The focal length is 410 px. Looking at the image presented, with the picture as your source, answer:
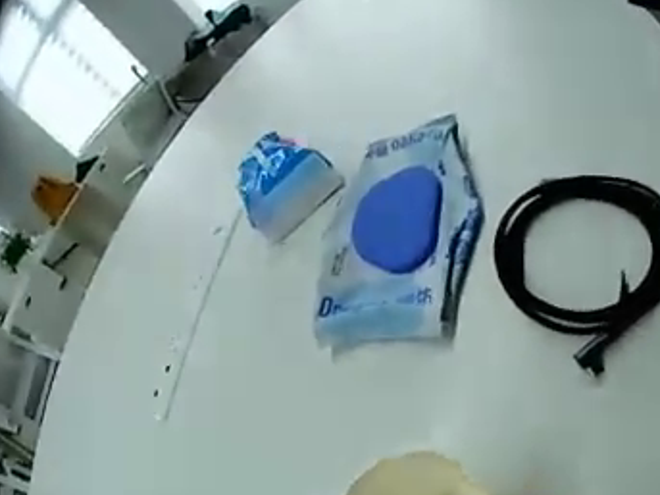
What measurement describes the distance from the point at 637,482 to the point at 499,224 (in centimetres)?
20.3

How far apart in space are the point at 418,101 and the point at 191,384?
0.423 m

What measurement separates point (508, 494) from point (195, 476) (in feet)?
0.950

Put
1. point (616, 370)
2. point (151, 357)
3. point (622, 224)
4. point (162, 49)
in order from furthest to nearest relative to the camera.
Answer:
point (162, 49)
point (151, 357)
point (622, 224)
point (616, 370)

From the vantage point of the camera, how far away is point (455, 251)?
0.291 metres

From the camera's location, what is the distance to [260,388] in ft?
1.120

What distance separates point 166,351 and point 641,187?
0.527m

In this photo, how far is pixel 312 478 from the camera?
25.9 cm

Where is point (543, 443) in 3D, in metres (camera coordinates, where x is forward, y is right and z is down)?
(0.184, 0.117, 0.108)

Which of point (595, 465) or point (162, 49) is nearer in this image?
point (595, 465)

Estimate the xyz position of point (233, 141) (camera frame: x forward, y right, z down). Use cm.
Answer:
(78.9, -19.9, -21.6)

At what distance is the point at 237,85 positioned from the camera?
1.147m

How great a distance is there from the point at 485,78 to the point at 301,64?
57.0 centimetres

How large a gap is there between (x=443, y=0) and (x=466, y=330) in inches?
29.98

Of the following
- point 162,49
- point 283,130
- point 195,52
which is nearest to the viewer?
point 283,130

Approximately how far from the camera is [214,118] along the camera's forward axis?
3.407ft

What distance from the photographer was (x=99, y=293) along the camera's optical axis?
2.687 ft

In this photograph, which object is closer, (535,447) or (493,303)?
(535,447)

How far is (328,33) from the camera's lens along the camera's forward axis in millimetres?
980

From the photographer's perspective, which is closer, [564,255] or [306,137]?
[564,255]

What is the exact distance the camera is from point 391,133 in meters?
0.467

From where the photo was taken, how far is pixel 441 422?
229 mm

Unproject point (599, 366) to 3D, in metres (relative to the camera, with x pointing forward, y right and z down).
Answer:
(0.185, 0.151, 0.063)
